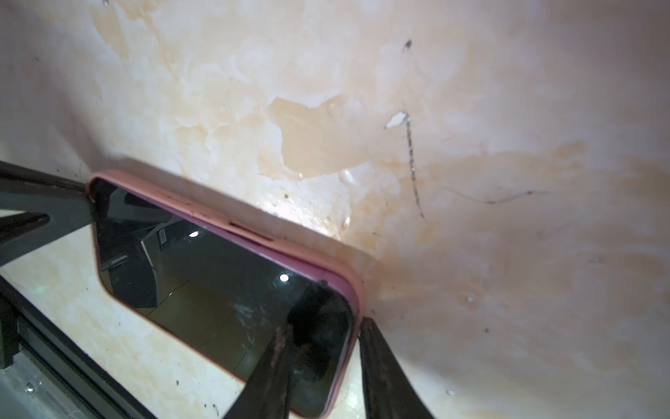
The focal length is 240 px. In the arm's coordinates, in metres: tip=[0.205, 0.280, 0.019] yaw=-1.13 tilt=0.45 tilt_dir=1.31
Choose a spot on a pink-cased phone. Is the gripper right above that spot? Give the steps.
Pink-cased phone: at (319, 268)
Where the gripper would land: (321, 333)
Gap right in the picture ≈ -0.002 m
Gap up in the picture ≈ 0.024 m
Picture right, in the arm's axes = (cos(yaw), sin(yaw)) = (cos(-1.13), sin(-1.13)) = (0.427, -0.904)
Picture up, in the arm's axes = (-sin(yaw), cos(yaw)) = (0.904, 0.427)
Move = gap right × picture right + gap up × picture up = -0.002 × (0.427, -0.904) + 0.024 × (0.904, 0.427) = (0.021, 0.012) m
Target = tip + move = (0.205, 0.280) + (0.021, 0.012) = (0.226, 0.292) m
Length of the move = √(0.021² + 0.012²) = 0.024 m
Lined up (within 0.02 m)? 0.024 ≥ 0.02, so no
